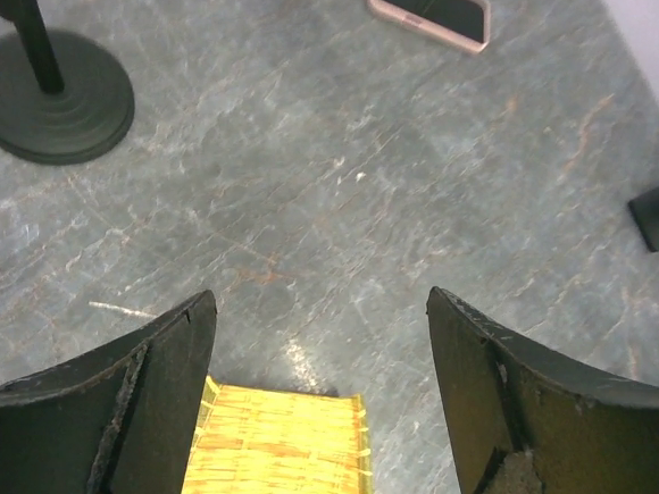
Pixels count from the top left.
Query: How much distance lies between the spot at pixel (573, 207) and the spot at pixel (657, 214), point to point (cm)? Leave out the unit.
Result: 13.3
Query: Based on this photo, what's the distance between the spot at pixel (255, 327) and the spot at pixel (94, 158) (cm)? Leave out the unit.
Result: 18.5
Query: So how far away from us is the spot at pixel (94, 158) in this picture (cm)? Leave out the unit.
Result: 34.8
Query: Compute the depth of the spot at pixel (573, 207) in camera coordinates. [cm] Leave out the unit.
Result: 52.1
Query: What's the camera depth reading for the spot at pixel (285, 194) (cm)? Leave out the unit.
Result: 39.8
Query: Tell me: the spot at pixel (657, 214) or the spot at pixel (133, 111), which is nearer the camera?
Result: spot at pixel (133, 111)
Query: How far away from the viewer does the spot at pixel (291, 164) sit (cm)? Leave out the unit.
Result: 40.7
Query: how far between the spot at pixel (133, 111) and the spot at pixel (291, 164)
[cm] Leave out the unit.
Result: 13.8
